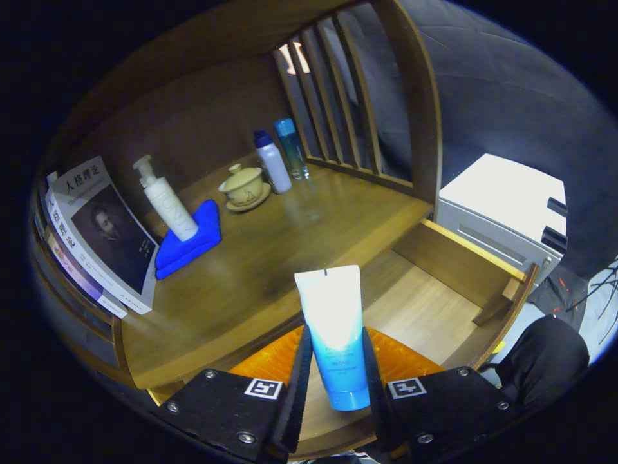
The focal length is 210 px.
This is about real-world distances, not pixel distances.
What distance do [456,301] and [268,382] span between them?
0.949 feet

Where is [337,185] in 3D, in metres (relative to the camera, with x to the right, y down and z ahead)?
(0.048, -0.093, 0.355)

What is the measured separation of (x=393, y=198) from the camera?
27.7cm

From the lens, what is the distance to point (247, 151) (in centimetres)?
43.1

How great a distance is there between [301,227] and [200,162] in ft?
0.974

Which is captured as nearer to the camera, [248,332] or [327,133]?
[248,332]

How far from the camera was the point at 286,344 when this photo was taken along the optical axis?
10.8 cm

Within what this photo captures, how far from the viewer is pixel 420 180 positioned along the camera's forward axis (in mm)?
231

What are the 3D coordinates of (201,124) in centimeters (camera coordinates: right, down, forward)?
(-23.1, -25.4, 34.2)

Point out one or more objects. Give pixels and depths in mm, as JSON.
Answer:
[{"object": "wooden drawer", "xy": [465, 264], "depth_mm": 205}, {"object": "white box", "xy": [503, 209], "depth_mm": 349}, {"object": "white-and-blue squeeze tube", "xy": [333, 322], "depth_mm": 118}, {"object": "blue bottle", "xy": [291, 147], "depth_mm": 368}, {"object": "saucer", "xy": [249, 206], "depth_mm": 351}, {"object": "wooden countertop", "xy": [278, 258], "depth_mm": 245}]

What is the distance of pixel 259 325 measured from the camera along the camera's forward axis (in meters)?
0.175

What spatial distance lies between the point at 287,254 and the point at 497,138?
99.3cm

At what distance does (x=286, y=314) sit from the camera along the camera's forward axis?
17.8cm

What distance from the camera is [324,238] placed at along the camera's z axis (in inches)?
9.89

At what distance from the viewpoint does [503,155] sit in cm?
55.2

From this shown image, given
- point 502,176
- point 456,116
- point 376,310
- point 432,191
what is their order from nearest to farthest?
1. point 432,191
2. point 376,310
3. point 502,176
4. point 456,116

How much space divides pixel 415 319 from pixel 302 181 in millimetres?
344

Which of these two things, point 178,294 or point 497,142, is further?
point 497,142
